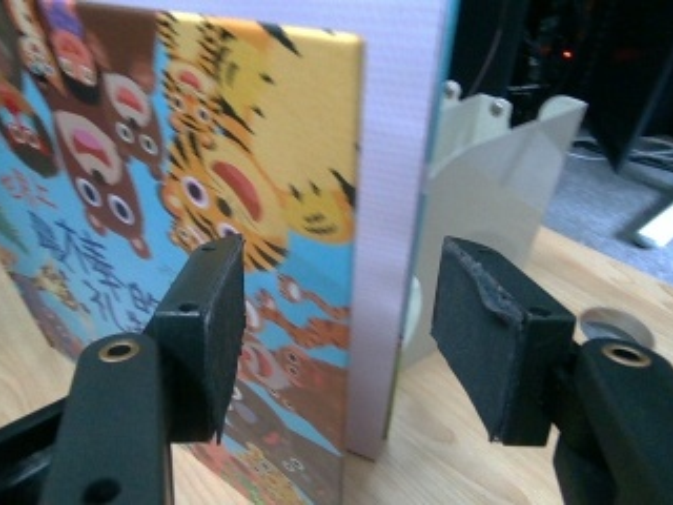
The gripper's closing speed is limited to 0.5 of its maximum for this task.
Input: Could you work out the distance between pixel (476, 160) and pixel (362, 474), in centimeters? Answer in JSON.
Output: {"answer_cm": 19.0}
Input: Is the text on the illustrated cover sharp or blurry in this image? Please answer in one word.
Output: Blurry
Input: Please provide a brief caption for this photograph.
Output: Gripper jaws around upright books
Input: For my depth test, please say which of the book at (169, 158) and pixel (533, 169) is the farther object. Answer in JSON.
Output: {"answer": "pixel (533, 169)"}
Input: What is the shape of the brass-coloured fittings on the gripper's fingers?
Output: The brass-coloured fittings are round, ring-like shapes.
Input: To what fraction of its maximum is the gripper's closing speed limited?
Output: 0.5 of its maximum
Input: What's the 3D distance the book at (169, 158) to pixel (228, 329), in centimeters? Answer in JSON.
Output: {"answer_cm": 7.1}
